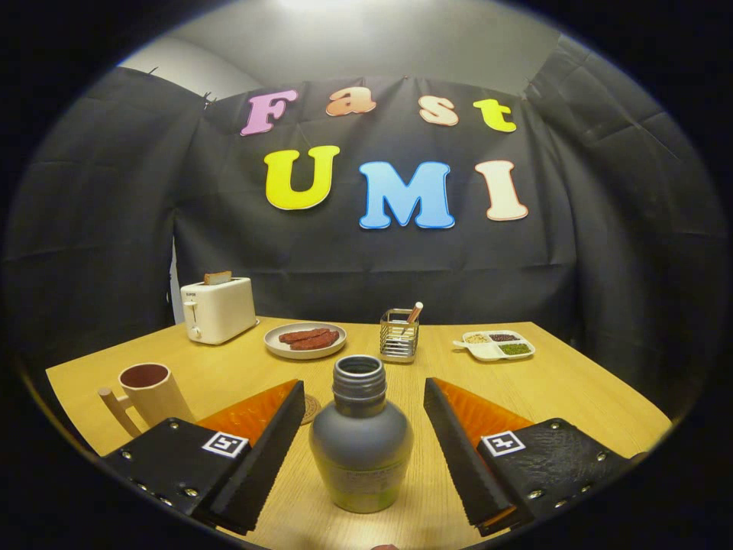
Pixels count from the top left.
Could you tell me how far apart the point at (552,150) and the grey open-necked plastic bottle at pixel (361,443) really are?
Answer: about 114 cm
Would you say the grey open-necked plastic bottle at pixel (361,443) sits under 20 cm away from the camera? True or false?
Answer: true
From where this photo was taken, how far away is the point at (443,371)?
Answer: about 40 cm
